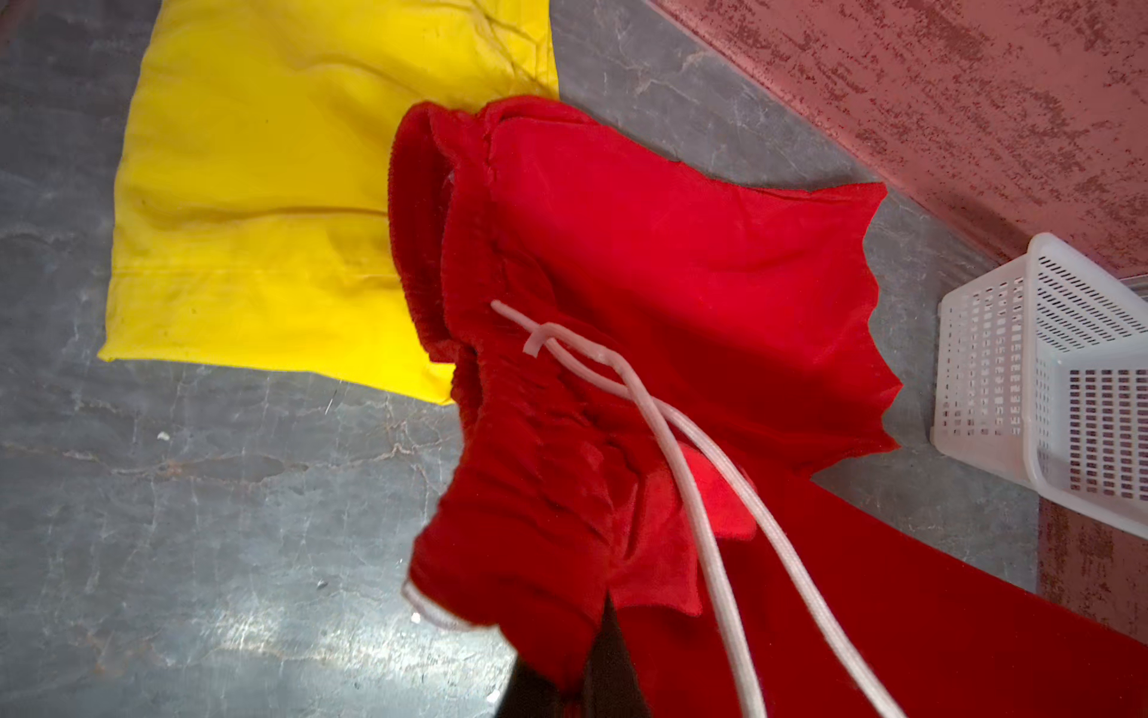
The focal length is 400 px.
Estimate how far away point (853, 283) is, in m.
0.448
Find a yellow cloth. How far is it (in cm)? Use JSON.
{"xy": [253, 270], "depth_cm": 23.7}
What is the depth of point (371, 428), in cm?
28.1
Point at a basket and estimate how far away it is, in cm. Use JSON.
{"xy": [1042, 357], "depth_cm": 40.6}
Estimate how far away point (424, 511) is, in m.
0.287
